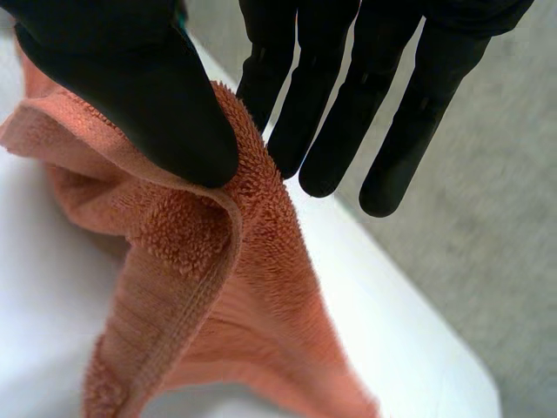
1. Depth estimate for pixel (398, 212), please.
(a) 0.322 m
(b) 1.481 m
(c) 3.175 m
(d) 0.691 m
d
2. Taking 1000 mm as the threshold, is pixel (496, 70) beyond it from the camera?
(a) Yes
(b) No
b
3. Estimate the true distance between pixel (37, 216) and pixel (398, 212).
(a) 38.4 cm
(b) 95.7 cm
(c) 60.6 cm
c
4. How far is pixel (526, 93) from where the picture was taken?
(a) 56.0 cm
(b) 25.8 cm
a
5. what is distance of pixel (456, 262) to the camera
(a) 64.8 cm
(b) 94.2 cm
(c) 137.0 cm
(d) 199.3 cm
a
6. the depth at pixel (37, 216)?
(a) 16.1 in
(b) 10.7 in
b
